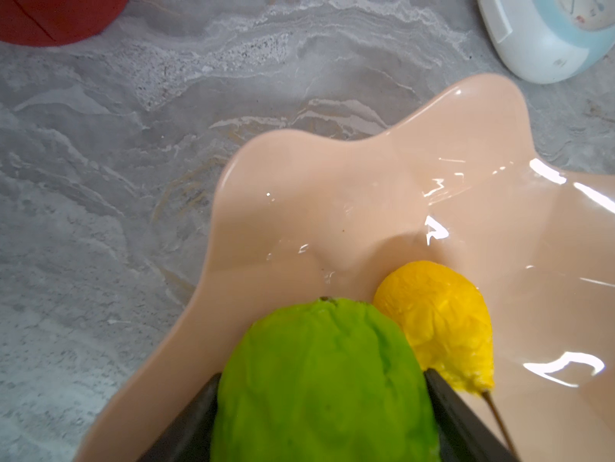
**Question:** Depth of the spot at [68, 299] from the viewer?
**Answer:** About 5.0 inches.

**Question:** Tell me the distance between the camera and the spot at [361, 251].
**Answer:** Roughly 5.0 inches from the viewpoint.

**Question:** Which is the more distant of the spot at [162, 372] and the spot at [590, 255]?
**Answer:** the spot at [590, 255]

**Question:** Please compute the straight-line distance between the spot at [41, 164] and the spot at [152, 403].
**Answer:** roughly 4.7 inches

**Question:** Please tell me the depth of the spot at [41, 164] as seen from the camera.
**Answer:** Around 5.2 inches.

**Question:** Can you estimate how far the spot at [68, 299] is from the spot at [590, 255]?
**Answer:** Looks like 10.1 inches.

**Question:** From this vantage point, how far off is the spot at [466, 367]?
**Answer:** Somewhere near 3.8 inches.

